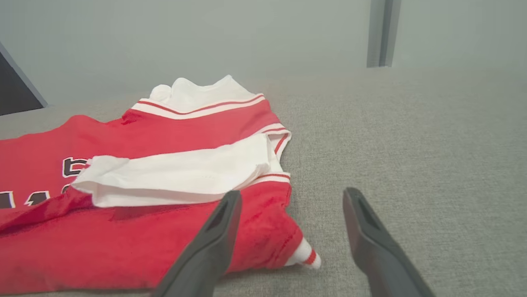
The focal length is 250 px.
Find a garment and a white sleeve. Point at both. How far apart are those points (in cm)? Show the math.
Garment: pixel (47, 242), depth ≈ 17.2 cm
White sleeve: pixel (190, 177), depth ≈ 17.1 cm
Gap in the image plane ≈ 11.3 cm
Depth gap = 17.2 - 17.1 = 0.1 cm
Distance = √(gap in the image plane² + depth gap²) = √(11.3² + 0.1²) = 11.3 cm
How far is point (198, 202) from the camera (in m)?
0.17
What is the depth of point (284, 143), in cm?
23.0
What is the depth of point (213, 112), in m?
0.28
